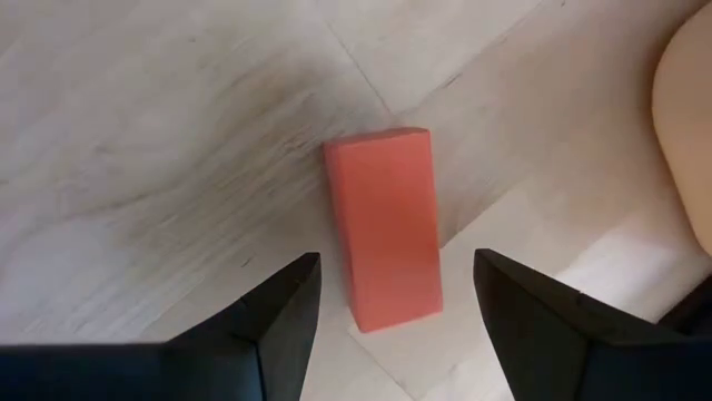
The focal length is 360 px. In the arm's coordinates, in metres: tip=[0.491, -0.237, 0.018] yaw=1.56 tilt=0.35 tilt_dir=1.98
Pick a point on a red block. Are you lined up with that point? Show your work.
Red block: at (384, 227)
Spot straight below the gripper: (392, 263)
Error right in the picture ~ -0.003 m
Error up in the picture ~ 0.012 m
Picture right, in the arm's axes = (cos(yaw), sin(yaw)) = (cos(1.56), sin(1.56)) = (0.011, 1.000)
Picture up, in the arm's axes = (-sin(yaw), cos(yaw)) = (-1.000, 0.011)
Move = error right * picture right + error up * picture up = -0.003 * (0.011, 1.000) + 0.012 * (-1.000, 0.011) = (-0.012, -0.003) m
Goal = tip + move = (0.491, -0.237) + (-0.012, -0.003) = (0.479, -0.240) m
Length of the move = sqrt((-0.012)**2 + (-0.003)**2) = 0.012 m
Lined up (within 0.02 m)? 0.012 < 0.02, so yes
